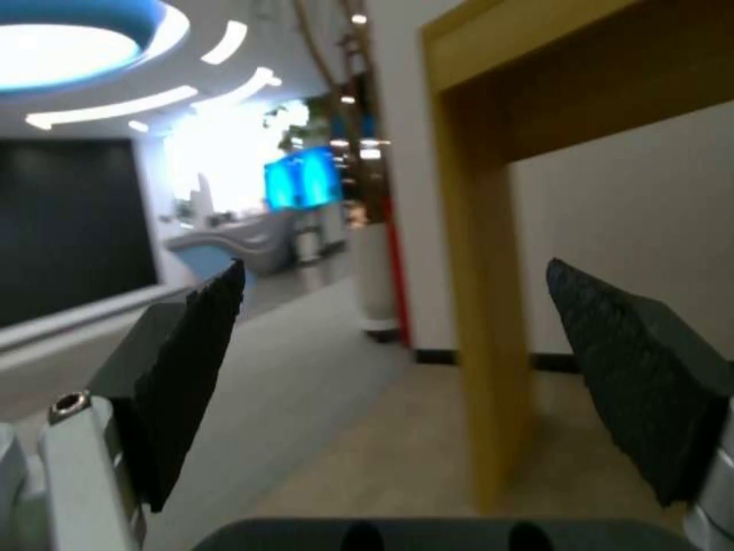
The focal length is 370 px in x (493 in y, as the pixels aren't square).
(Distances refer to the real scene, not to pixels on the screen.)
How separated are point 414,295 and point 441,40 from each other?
938 mm

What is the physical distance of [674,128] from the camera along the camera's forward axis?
95.2 cm

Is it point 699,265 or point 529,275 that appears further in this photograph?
point 529,275

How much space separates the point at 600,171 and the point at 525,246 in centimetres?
27.1

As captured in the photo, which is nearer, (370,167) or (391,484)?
(391,484)

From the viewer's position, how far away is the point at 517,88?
2.636ft

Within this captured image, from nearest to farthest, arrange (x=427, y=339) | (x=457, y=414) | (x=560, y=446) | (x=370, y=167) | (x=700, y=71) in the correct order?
(x=700, y=71) < (x=560, y=446) < (x=457, y=414) < (x=427, y=339) < (x=370, y=167)

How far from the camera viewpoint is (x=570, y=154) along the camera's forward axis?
1.107 metres

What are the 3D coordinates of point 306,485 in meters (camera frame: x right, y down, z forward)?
(-0.164, 0.429, 0.997)

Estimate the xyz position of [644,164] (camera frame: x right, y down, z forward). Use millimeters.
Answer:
(767, -231, 1004)

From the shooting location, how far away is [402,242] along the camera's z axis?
1.519 meters

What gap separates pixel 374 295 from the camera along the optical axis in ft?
6.129

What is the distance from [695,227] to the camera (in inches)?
37.53

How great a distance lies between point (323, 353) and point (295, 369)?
181 millimetres

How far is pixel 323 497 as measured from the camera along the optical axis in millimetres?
935

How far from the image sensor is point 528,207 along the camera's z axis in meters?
1.212

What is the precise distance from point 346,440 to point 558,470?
598 mm

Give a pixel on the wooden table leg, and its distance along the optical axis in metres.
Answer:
[482, 308], 0.764 metres
